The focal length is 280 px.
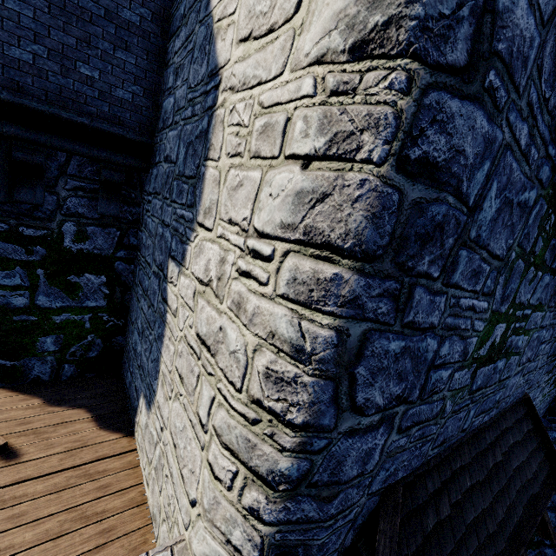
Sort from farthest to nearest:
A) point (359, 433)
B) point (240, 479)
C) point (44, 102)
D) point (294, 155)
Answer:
point (44, 102)
point (240, 479)
point (359, 433)
point (294, 155)

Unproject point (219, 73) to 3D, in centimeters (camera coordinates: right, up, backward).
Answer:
(-50, 176, -239)

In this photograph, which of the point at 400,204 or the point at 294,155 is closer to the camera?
the point at 400,204

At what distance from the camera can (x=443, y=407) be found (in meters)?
2.54

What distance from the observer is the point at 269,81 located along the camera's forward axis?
67.9 inches

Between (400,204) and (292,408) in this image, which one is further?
(292,408)

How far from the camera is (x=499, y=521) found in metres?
3.40

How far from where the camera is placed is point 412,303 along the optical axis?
1.58 metres

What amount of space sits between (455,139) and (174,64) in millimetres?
3848

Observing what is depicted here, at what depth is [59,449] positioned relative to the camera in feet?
13.0

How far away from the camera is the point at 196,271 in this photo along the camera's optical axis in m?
2.58

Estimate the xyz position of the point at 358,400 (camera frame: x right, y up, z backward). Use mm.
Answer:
(486, -738, -1681)

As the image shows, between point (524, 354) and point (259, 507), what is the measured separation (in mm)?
3988

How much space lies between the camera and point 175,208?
3.24m

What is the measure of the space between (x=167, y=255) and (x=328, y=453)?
2.75 metres

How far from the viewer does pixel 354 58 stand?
130cm

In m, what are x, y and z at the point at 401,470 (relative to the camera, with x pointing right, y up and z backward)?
(1.11, -1.72, -2.48)

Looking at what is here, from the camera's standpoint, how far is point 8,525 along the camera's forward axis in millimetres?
3037

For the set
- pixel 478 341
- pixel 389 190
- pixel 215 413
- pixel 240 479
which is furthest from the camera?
pixel 478 341

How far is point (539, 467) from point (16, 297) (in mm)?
9009

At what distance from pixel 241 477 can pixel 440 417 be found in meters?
1.89

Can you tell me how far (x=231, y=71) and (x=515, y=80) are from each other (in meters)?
1.86

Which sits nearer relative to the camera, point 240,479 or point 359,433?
point 359,433
